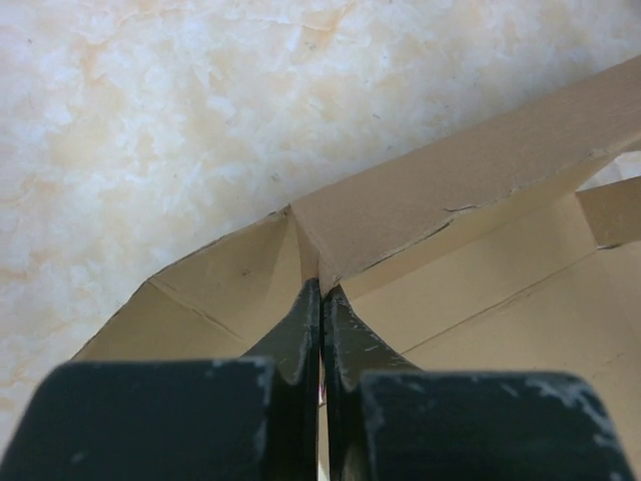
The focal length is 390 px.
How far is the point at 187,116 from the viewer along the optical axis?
1.070ft

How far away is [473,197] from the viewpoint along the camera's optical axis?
162mm

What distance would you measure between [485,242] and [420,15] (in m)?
0.215

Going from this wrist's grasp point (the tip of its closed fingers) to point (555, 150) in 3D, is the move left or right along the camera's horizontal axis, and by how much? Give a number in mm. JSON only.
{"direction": "right", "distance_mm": 104}

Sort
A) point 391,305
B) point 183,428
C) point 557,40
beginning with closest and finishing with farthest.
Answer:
point 183,428 < point 391,305 < point 557,40

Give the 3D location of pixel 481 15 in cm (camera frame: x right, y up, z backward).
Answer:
(14.7, 21.2, -36.4)

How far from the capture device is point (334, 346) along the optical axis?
8.8 centimetres

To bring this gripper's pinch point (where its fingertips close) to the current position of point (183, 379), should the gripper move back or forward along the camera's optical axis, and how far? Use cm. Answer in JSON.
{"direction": "back", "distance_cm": 11.6}

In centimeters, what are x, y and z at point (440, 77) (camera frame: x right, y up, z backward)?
(10.5, 14.9, -35.5)

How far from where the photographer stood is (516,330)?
1.068ft

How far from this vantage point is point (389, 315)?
31.6 cm

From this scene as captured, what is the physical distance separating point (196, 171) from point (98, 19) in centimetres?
15.2

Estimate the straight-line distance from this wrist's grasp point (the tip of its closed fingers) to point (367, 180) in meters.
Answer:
0.058

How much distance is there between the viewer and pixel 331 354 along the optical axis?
85 mm

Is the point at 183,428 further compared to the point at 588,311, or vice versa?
the point at 588,311

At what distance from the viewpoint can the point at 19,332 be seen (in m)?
0.300

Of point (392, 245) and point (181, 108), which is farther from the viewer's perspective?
point (181, 108)

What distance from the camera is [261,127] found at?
333 millimetres

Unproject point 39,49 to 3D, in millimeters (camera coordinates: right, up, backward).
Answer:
(-233, 156, -315)

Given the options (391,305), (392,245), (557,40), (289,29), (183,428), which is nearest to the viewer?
(183,428)

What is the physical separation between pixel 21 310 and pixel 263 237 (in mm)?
245

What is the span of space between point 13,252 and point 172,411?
357 millimetres

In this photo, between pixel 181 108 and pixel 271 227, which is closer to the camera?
pixel 271 227

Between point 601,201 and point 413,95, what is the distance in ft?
0.601

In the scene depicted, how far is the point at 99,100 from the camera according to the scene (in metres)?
0.318

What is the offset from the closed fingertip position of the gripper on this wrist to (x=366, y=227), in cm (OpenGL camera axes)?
(1.5, 2.4, -0.4)

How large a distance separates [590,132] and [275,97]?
238mm
